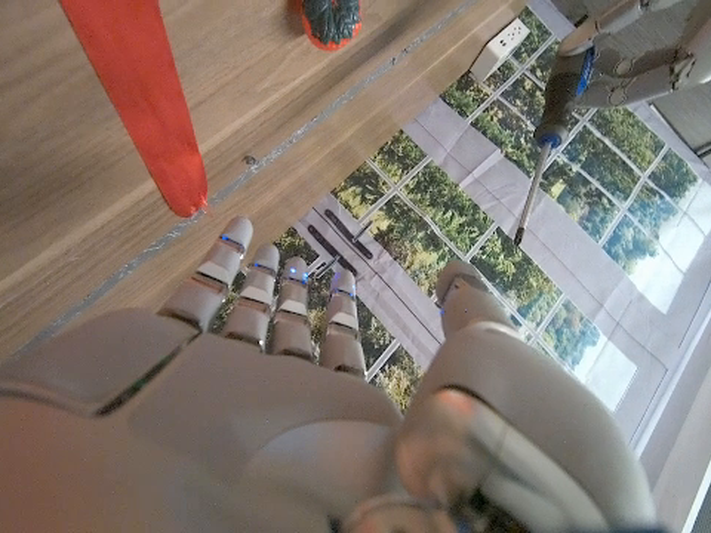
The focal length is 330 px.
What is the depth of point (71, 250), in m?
0.234
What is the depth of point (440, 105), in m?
0.777
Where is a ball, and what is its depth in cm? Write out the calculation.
Location: (329, 18)
Opposite edges: (302, 25), (360, 25)
Size in the image = 360 - 302 = 58 px
Real size ≈ 3.9 cm
Distance from the camera = focal length · real size / size in the image = 330 · 3.9 / 58 = 22.2 cm
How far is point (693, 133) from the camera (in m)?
1.614
